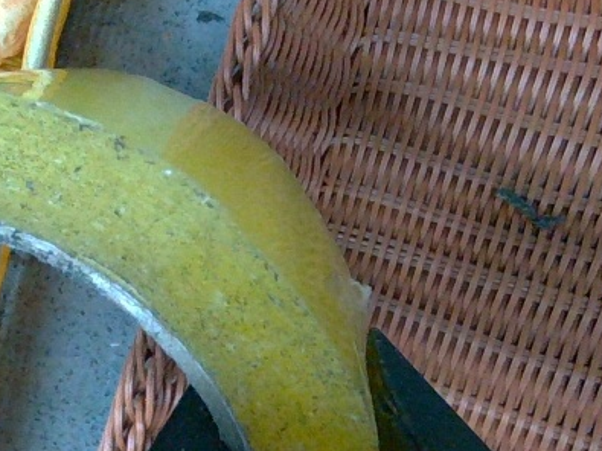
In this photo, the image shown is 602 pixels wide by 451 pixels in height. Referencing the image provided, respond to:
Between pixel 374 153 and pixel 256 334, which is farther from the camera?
pixel 374 153

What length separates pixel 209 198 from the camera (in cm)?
6.4

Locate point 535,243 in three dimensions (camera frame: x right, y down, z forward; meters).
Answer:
(0.086, 0.006, 0.234)

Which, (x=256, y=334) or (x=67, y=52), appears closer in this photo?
(x=256, y=334)

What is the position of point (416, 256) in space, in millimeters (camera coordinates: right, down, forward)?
(44, 12, 238)

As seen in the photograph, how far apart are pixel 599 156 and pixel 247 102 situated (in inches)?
5.15

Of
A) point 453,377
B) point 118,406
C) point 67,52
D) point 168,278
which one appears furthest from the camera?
point 67,52

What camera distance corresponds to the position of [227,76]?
19.8 centimetres

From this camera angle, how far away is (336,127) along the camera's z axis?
0.243 m

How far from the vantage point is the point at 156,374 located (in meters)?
0.190

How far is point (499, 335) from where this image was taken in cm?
23.4

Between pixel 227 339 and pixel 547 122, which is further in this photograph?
pixel 547 122

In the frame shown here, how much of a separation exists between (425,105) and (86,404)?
19.0cm

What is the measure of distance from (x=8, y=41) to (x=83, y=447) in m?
0.178

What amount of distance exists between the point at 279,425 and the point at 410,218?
175mm

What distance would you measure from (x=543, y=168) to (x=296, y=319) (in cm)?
19.3

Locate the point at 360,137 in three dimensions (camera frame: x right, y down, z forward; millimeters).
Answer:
(23, -34, 243)

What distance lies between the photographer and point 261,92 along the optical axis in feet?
0.677

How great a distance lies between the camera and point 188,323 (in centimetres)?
6.6

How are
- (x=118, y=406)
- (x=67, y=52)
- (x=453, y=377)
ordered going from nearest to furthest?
(x=118, y=406) → (x=453, y=377) → (x=67, y=52)

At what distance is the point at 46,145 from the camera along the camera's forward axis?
0.062 metres

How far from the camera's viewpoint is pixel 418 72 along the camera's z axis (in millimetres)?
242

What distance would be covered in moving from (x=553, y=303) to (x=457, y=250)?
0.038m
